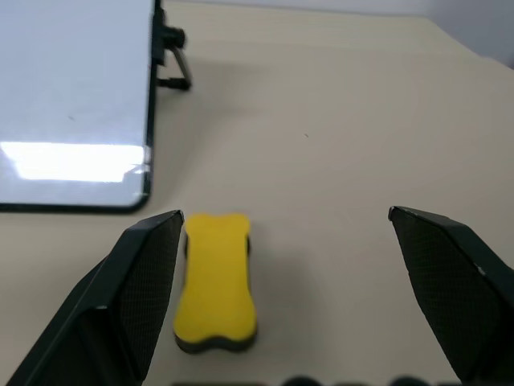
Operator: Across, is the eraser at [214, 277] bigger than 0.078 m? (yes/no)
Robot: no
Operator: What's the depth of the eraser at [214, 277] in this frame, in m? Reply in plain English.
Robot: The eraser at [214, 277] has a depth from the camera of 0.163 m.
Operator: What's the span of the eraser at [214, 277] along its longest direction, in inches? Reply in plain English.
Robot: The real-world length of the eraser at [214, 277] comes to approximately 2.8 in.
